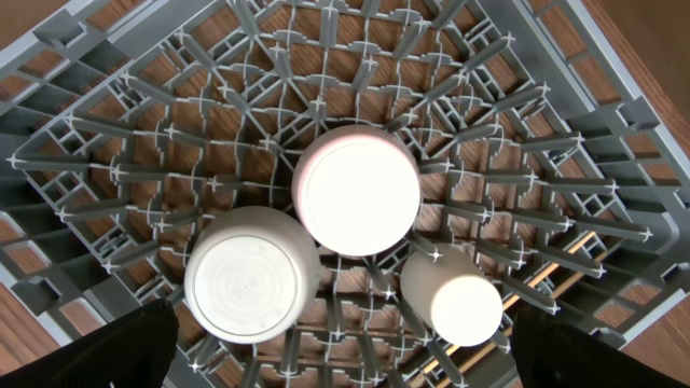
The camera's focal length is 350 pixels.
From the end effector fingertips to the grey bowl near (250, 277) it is 20.0 cm.
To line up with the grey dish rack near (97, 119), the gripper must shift left.
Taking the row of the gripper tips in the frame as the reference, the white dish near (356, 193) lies above it.
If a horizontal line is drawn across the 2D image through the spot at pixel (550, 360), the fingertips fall above it.
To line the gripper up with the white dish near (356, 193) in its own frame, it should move 0.9 cm to the right and 4.8 cm down.
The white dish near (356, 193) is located 18.5 cm from the end effector's fingertips.
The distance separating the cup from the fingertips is 20.1 cm.
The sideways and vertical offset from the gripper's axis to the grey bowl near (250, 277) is 7.5 cm to the left and 10.9 cm down.
